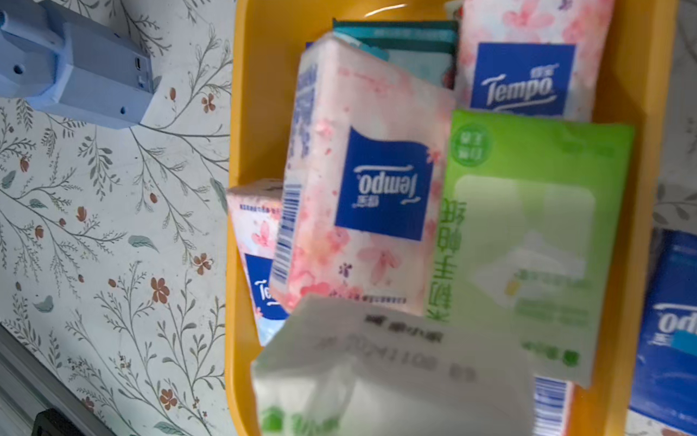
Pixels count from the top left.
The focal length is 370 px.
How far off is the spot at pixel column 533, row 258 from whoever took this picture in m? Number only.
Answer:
0.101
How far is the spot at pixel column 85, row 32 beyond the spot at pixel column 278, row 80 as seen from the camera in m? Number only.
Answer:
0.063
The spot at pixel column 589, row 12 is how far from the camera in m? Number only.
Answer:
0.120
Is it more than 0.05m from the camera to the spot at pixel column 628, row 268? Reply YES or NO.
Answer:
YES
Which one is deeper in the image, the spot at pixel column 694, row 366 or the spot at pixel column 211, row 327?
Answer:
spot at pixel column 211, row 327
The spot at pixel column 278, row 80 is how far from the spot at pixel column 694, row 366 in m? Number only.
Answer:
0.213
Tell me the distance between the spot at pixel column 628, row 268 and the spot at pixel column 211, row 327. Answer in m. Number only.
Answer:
0.249
